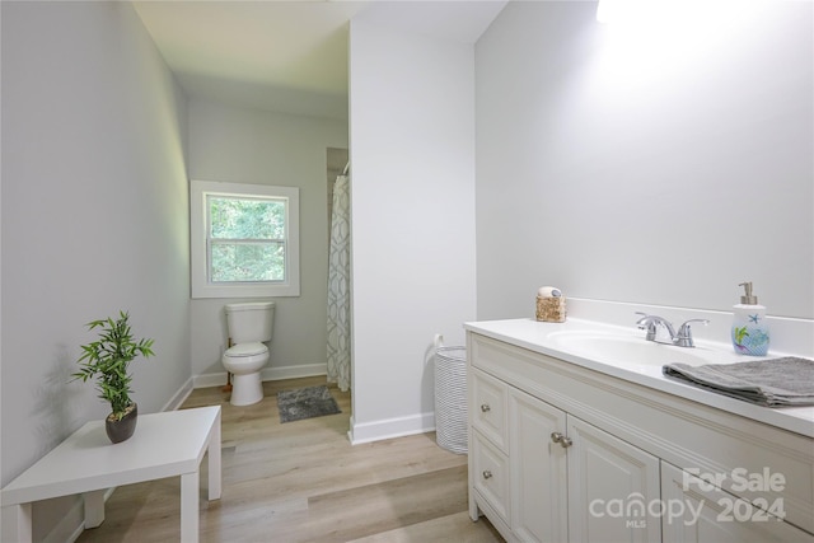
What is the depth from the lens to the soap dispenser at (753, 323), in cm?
85.6
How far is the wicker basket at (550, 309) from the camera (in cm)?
146.4
